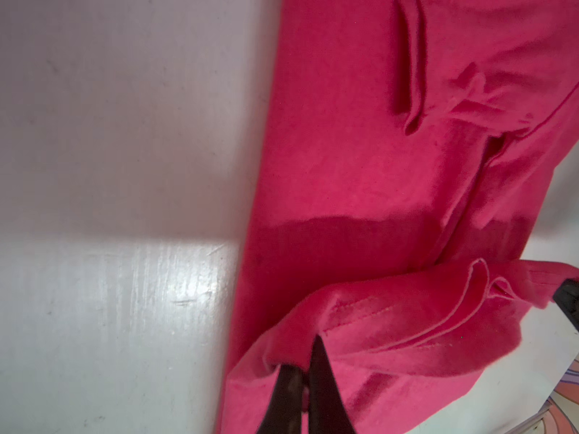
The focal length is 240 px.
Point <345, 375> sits 15.9 cm from the camera.
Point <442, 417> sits 29.7 cm from the camera.
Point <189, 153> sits 9.3 cm from the camera.
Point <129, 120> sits 8.3 cm from the camera.
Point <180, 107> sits 8.6 cm from the camera.
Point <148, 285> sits 10.6 cm from the camera.
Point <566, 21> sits 11.5 cm from the camera.
